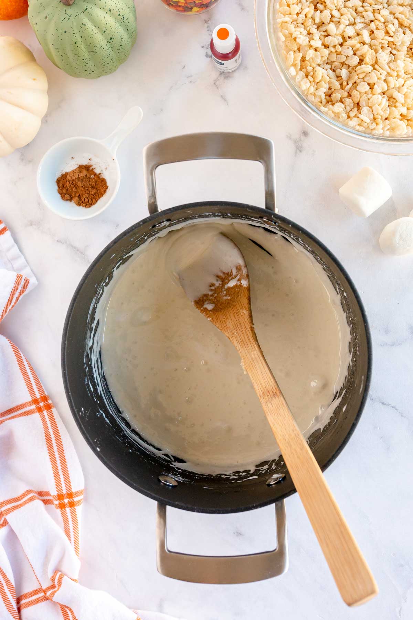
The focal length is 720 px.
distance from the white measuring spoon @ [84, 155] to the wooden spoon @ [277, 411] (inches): 11.9
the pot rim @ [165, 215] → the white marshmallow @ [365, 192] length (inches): 7.4
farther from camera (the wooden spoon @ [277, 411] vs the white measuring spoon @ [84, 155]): white measuring spoon
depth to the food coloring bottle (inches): 24.0
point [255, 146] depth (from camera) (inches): 21.6
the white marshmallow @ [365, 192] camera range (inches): 24.1
